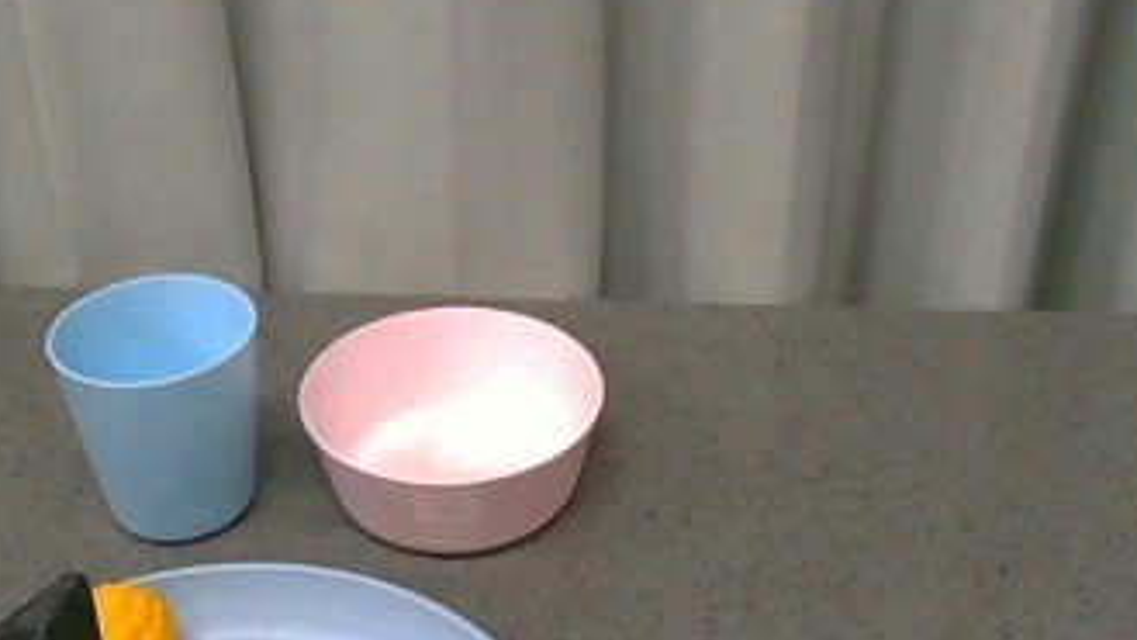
<question>How wide is the cup seen at (160,454) where the fingers would close on it?</question>
<answer>65 mm</answer>
<question>Give me the range from the camera to the cup seen at (160,454).</question>
<answer>503 mm</answer>
<question>I'd like the real length of the cup seen at (160,454), please.</question>
<answer>101 mm</answer>
